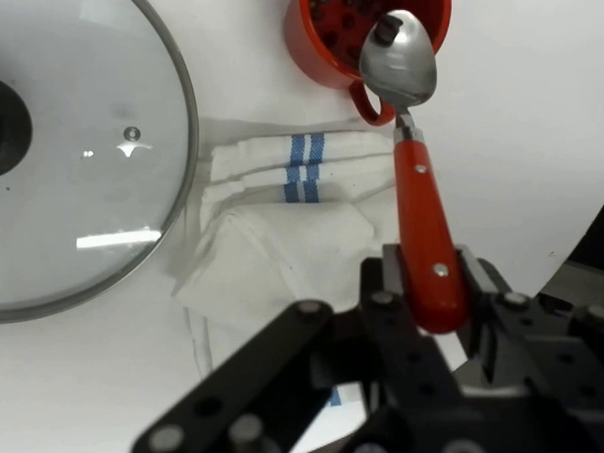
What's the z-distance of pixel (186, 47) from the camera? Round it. 33 centimetres.
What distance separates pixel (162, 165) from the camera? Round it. 33 centimetres.
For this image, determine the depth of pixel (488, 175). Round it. 39 centimetres.
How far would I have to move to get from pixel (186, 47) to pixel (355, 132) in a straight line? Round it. 13 centimetres.
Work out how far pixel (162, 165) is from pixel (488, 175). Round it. 25 centimetres.
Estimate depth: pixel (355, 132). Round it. 35 centimetres.
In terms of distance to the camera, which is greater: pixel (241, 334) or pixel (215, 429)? Pixel (241, 334).
